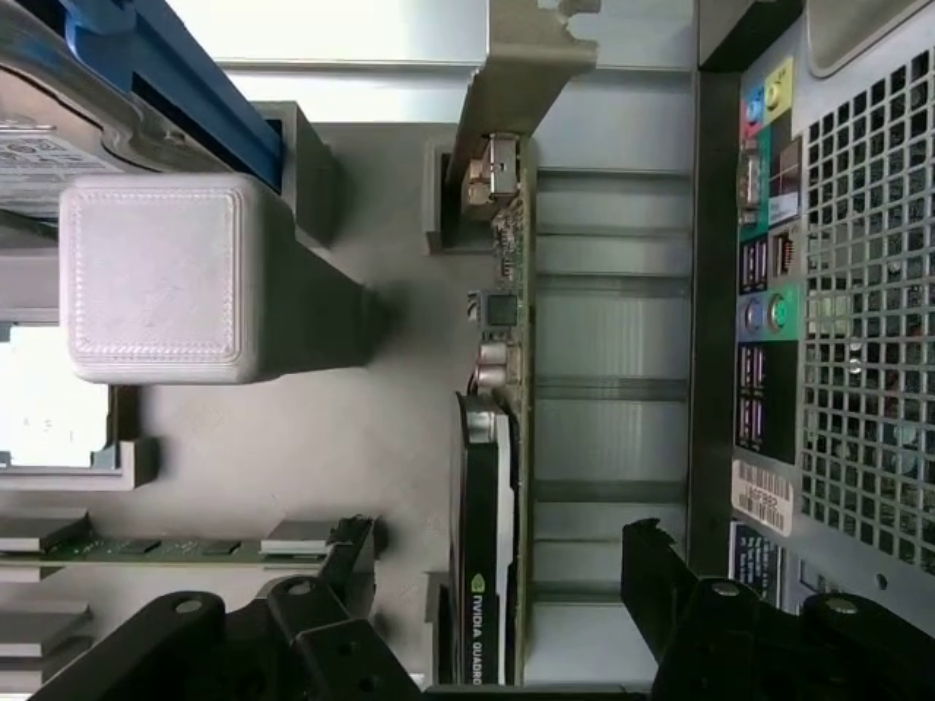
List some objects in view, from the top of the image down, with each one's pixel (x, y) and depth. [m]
1. hard drive: [60, 121]; 0.109 m
2. hard drive: [484, 514]; 0.141 m

